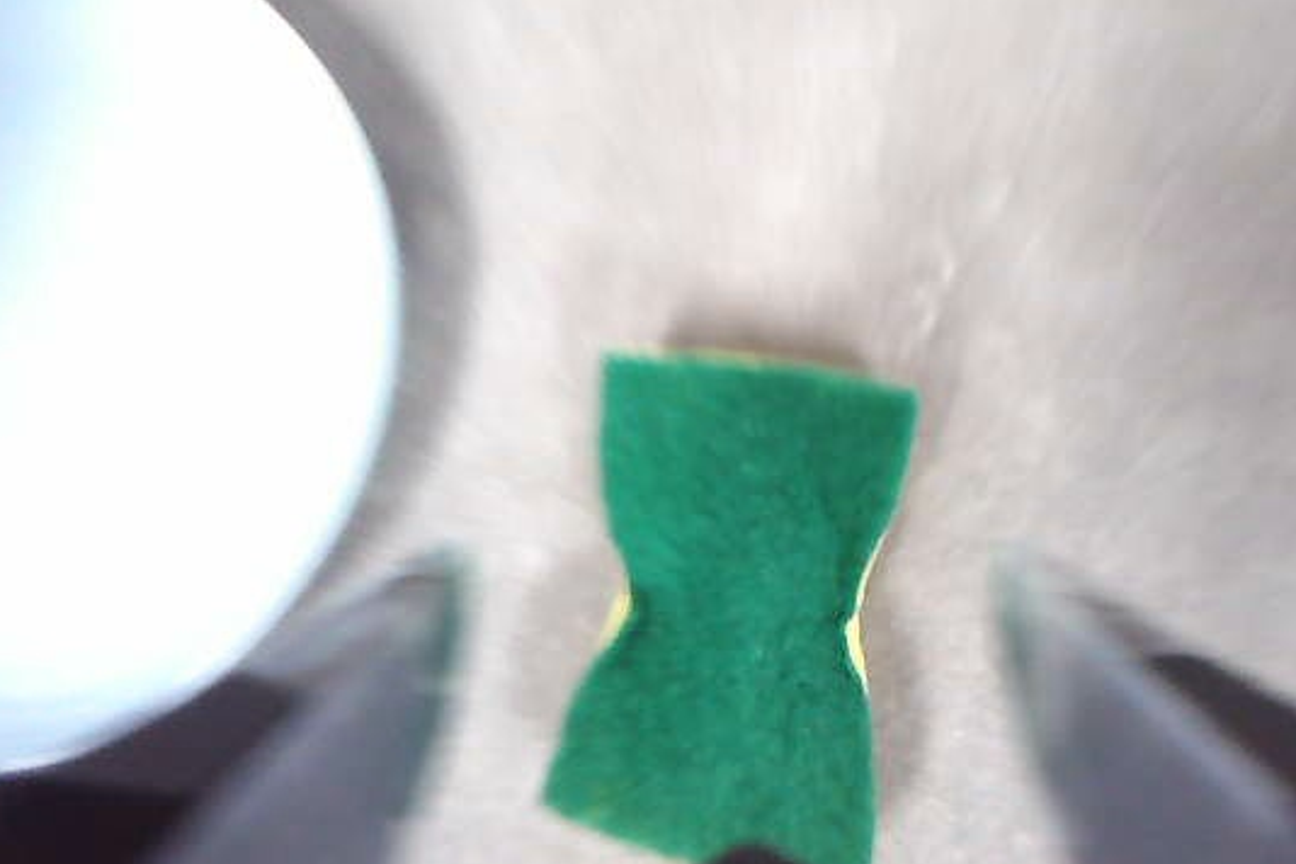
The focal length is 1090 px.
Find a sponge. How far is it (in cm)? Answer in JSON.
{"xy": [719, 729], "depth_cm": 21.6}
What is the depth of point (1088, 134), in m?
0.261
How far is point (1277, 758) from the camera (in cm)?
8.4
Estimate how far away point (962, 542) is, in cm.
25.0
